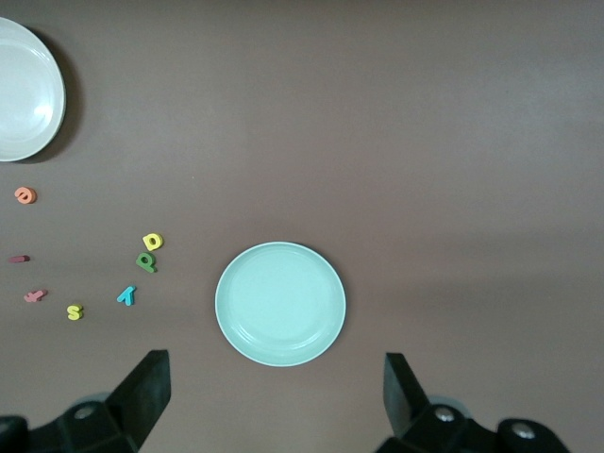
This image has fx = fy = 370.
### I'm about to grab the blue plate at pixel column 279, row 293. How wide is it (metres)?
0.198m

